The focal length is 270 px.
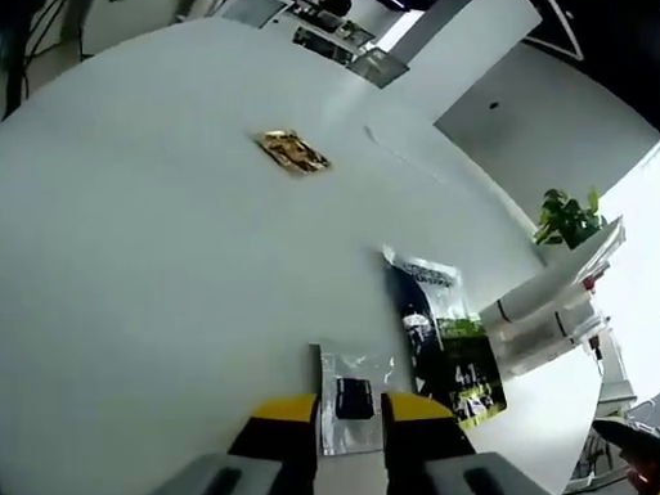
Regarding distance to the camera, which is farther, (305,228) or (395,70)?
(395,70)

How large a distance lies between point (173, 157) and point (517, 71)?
157.50 inches

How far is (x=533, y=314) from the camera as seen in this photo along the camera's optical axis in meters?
0.198

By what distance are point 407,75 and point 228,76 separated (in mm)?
2578

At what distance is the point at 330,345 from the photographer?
14.4 centimetres

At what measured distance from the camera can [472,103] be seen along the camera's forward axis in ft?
9.432

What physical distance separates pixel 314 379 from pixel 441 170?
53.7cm

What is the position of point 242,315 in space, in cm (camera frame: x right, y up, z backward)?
(-4.5, -3.3, -12.9)

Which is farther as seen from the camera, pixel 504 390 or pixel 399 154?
pixel 399 154

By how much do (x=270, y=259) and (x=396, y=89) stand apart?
2.791 metres

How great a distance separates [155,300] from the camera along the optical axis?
0.108 metres

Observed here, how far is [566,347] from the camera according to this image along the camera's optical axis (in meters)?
0.177

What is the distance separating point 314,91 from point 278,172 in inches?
11.24

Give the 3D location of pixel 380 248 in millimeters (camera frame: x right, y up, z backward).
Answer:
(42, -1, -225)

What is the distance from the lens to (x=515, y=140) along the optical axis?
7.644ft

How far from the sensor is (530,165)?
2.150 meters

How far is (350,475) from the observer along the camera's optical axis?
3.89 inches

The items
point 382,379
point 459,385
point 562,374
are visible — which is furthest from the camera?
point 562,374

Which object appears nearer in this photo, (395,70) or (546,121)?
(395,70)

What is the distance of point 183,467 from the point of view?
0.227 feet

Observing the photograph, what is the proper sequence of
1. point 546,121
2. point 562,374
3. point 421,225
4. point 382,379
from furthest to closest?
point 546,121, point 562,374, point 421,225, point 382,379

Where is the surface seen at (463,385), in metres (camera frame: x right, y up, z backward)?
(0.103, -0.106, -0.173)

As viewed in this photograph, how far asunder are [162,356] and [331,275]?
114 millimetres
